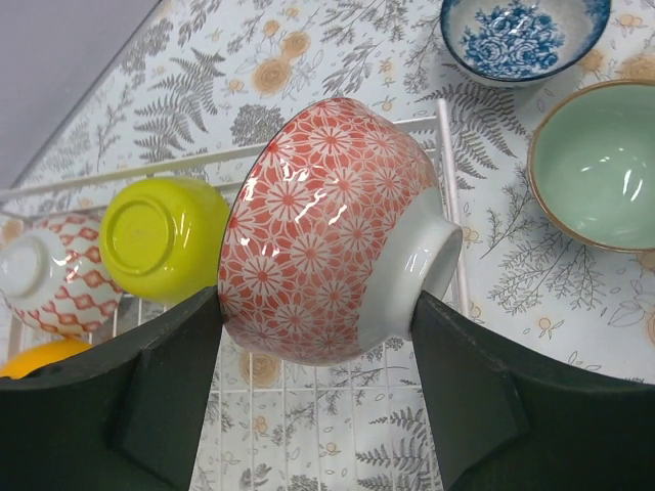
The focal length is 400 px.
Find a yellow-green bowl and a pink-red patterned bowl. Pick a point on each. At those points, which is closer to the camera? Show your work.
Yellow-green bowl: at (162, 229), depth ~ 29.3 cm
Pink-red patterned bowl: at (338, 234), depth ~ 12.3 cm
Comparison: 12.3 < 29.3
Answer: pink-red patterned bowl
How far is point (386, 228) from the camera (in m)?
0.128
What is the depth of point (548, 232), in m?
0.321
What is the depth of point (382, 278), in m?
0.130
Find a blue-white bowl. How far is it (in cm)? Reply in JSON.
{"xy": [510, 43], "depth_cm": 34.7}
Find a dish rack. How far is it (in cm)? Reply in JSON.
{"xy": [24, 338], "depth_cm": 42.1}
